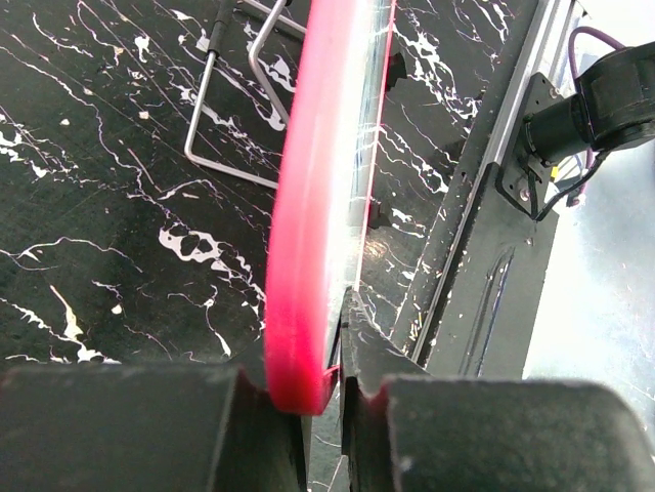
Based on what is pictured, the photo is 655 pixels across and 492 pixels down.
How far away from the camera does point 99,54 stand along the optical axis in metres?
0.27

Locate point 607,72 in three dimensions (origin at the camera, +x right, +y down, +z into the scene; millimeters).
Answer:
(265, -168, 375)

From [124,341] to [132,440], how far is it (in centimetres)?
25.1

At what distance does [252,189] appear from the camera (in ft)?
1.01

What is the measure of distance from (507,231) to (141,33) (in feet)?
1.28

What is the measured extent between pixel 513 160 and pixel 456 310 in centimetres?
19.6

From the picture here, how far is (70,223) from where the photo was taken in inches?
9.75

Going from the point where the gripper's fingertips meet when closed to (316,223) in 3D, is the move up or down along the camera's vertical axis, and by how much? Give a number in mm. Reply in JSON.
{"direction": "up", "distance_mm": 23}

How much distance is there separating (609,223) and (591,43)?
0.29 m

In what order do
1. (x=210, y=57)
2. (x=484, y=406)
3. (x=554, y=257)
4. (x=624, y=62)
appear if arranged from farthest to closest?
1. (x=554, y=257)
2. (x=624, y=62)
3. (x=210, y=57)
4. (x=484, y=406)

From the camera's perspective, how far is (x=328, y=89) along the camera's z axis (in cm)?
6.5

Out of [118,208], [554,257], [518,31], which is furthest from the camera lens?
[518,31]

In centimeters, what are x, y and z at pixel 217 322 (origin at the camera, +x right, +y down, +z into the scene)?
(-7.8, 5.1, 27.9)

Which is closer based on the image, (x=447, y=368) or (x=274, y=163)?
(x=274, y=163)

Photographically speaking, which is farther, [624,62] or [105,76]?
[624,62]

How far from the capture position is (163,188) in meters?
0.28

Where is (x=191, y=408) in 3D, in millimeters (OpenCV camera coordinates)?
(-12, 14, 35)

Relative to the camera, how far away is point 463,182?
42.8 centimetres

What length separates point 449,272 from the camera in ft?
1.31

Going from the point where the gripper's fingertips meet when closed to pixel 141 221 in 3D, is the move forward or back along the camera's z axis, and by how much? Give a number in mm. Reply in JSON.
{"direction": "forward", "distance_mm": 118}

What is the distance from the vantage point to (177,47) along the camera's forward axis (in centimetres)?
30.1

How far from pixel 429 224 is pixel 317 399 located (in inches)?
13.45

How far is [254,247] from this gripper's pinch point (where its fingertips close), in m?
0.16

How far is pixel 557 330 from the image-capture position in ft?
1.47

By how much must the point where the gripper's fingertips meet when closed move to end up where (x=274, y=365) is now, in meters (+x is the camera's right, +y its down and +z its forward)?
(-0.007, -0.001, -0.086)

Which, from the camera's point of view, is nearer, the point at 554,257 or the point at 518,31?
the point at 554,257

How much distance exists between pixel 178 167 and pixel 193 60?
0.09m
